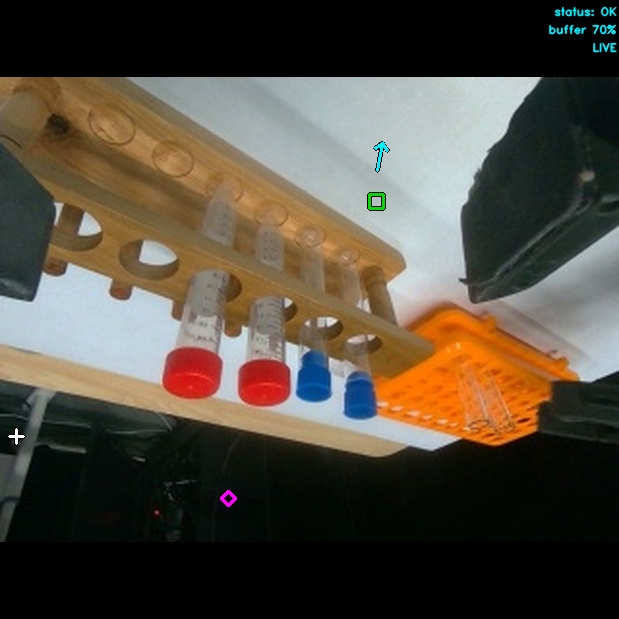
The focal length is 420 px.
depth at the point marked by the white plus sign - 1.79 metres.
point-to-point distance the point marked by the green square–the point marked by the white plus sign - 2.11 metres.
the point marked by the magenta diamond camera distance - 1.45 metres.
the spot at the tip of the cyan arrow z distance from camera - 0.23 metres.
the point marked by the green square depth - 0.26 metres.
